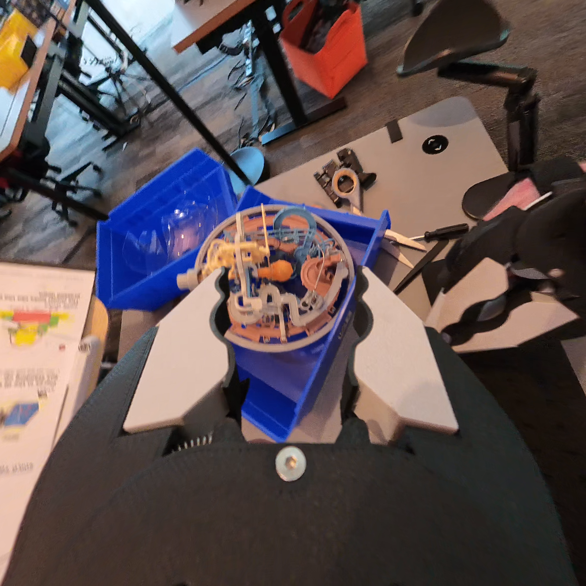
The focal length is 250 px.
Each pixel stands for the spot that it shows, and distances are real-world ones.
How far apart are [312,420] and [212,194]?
0.461 meters

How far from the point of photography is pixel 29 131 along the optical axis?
4.864 feet

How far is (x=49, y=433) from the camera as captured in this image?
274mm

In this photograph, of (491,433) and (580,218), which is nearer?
(491,433)

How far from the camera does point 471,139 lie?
0.360 m

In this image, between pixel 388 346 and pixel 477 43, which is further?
pixel 477 43

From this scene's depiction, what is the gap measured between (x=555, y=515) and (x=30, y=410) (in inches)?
16.60

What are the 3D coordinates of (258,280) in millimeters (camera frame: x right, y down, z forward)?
(-47, -17, 336)

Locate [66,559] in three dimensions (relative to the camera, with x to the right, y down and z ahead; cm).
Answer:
(-3.5, 4.1, 3.8)

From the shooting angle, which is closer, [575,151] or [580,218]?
[580,218]

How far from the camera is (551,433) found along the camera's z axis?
0.767ft

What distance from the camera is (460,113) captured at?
1.238ft

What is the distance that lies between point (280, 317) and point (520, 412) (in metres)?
0.266

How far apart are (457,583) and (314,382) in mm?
243

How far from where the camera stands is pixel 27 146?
1.531 meters

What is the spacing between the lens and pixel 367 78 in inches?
56.89

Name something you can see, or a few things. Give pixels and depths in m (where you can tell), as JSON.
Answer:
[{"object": "grey table", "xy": [443, 152], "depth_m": 0.371}, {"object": "clear dome", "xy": [181, 234]}, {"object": "small black-handled screwdriver", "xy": [443, 229], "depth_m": 0.330}, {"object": "orange bag", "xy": [327, 50], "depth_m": 1.276}]

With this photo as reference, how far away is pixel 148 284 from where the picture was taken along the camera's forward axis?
0.425 meters
